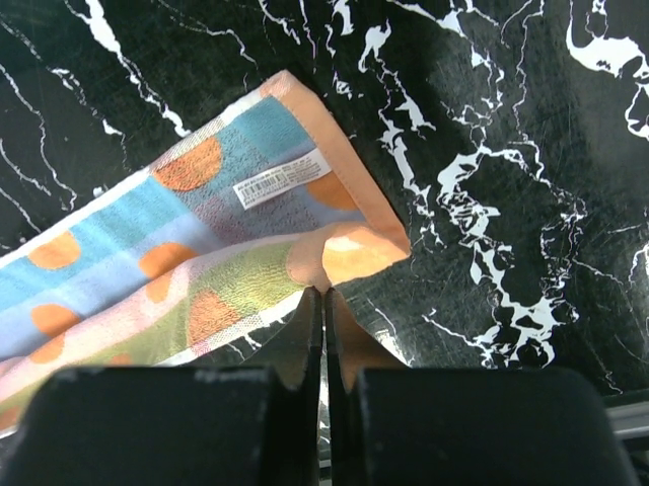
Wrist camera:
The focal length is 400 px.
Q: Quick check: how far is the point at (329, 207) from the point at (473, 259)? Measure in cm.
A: approximately 9.2 centimetres
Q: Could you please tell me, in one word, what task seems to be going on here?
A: Folding
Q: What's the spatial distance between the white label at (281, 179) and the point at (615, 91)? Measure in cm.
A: approximately 16.9 centimetres
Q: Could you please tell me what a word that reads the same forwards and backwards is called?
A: A word that reads the same forwards and backwards is called a palindrome.
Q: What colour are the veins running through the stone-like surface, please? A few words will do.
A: White or pale grey
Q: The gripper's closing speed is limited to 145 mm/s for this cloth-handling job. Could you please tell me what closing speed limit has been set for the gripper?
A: The gripper's closing speed is limited to 145 mm/s.
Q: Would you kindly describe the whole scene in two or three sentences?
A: A dark gripper reaches in from the bottom of the view and pinches the edge of a colourful cloth with stripes and round spots. The cloth lies on a dark, shiny surface with a marbled pattern, and part of it is turned over. A small printed label is visible near one corner of the cloth.
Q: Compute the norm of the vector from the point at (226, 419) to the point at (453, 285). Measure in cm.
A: approximately 23.6 centimetres
